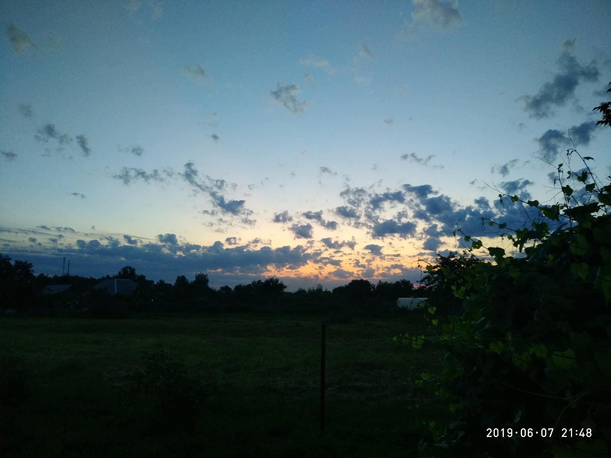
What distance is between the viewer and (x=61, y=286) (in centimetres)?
5806

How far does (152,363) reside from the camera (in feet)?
17.9

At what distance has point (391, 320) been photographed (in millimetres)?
30234

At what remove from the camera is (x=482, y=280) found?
209 cm

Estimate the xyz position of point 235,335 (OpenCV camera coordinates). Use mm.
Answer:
(-3540, 5343, 19531)

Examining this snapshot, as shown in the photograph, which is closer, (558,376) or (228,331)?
(558,376)

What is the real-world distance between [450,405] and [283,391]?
5814 millimetres

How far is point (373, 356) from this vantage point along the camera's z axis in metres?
11.9

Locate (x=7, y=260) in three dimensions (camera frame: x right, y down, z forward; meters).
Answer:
(-28.57, 3.06, 37.31)

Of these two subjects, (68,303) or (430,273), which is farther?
(68,303)

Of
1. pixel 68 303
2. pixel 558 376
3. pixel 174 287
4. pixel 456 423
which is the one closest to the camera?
pixel 558 376

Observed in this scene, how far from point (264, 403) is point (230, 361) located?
16.4 ft

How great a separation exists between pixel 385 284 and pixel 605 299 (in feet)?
150

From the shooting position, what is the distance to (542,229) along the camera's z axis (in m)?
1.89

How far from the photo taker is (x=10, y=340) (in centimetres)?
1620

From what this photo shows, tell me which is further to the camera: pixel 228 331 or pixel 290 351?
pixel 228 331

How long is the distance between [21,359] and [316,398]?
5.11 metres

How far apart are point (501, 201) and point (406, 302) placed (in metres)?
38.7

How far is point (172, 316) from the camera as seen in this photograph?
36.2 metres

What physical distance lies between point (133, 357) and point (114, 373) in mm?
2466

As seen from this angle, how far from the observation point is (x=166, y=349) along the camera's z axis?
44.9 feet

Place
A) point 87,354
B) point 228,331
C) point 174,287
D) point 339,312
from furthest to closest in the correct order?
point 174,287 → point 339,312 → point 228,331 → point 87,354

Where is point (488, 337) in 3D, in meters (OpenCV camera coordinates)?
(0.79, 0.47, 1.68)
